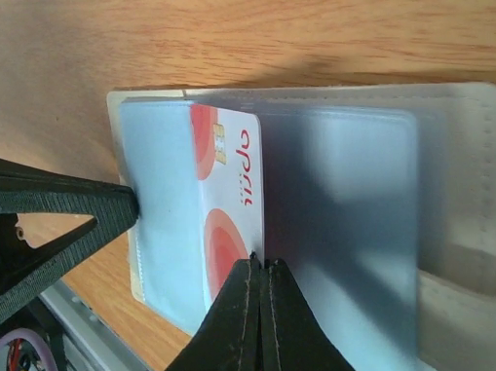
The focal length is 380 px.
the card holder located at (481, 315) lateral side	Right.
